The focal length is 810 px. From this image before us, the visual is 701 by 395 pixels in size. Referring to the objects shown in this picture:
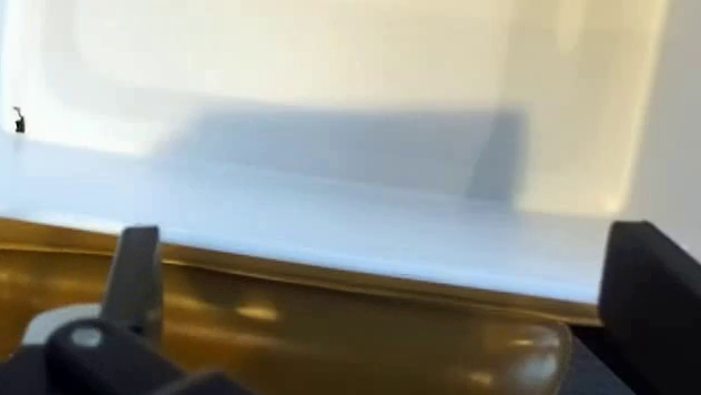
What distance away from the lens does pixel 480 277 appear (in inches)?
12.58

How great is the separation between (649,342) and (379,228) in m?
0.233

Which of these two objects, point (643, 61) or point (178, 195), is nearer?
point (178, 195)

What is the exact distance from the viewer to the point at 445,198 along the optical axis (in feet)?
1.542

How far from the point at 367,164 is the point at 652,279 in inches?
12.36

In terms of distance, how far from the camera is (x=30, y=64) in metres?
0.435

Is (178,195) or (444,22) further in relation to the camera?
(444,22)

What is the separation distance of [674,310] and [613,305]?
0.080 ft

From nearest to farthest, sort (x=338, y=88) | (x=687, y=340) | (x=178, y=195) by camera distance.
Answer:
(x=687, y=340), (x=178, y=195), (x=338, y=88)

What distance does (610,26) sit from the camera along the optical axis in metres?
0.465

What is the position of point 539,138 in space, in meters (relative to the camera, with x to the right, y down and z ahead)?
(0.103, -0.033, 0.470)

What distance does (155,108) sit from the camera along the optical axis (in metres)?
0.446

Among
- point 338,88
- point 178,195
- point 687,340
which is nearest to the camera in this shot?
point 687,340

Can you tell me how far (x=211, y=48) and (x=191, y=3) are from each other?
0.088ft

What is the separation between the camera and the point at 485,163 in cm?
46.9

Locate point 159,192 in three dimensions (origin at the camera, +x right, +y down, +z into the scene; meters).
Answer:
(-0.090, -0.002, 0.375)

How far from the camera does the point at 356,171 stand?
0.462 meters

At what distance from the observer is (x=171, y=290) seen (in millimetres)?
471

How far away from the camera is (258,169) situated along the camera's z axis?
456 mm

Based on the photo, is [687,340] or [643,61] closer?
[687,340]

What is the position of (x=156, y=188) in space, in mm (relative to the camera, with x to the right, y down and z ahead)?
(-94, -5, 388)

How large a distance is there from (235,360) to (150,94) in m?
0.165

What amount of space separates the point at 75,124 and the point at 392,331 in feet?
0.713
